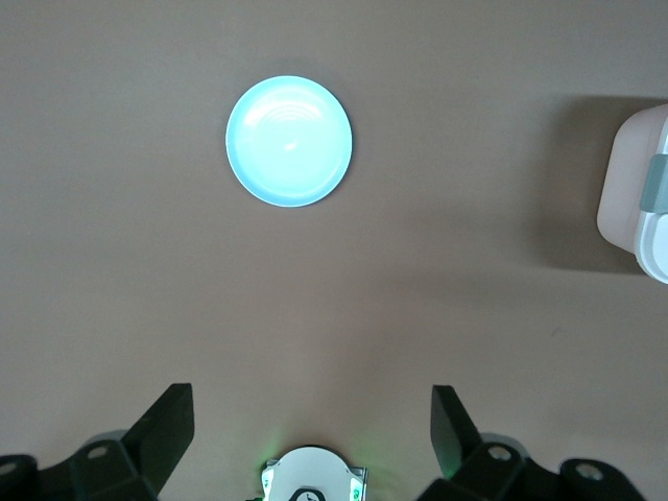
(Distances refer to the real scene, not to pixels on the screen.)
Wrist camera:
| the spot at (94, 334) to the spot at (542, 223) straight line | 30.3 in |
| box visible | Yes |
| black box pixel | No black box visible |
